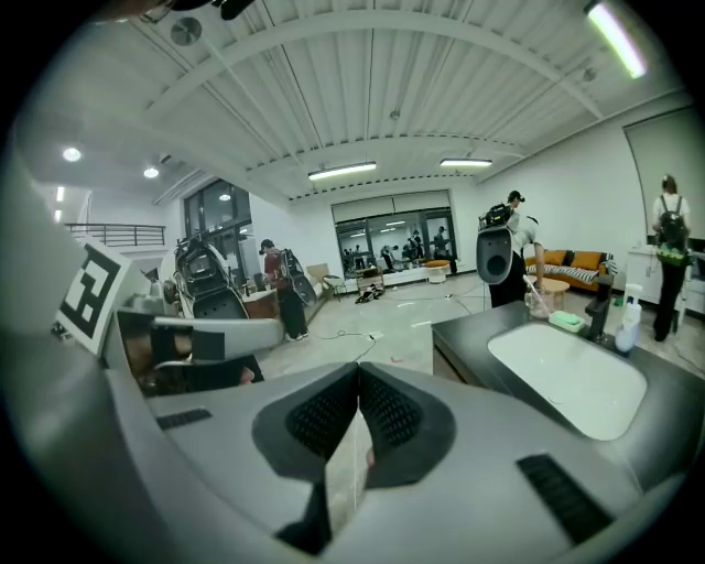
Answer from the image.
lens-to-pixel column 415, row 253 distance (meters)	4.55
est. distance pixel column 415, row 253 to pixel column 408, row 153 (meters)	2.60
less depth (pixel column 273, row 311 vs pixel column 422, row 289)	pixel column 273, row 311
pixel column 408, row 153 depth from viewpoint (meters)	2.68
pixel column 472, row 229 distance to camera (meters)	4.06
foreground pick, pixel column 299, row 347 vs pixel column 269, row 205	pixel column 299, row 347
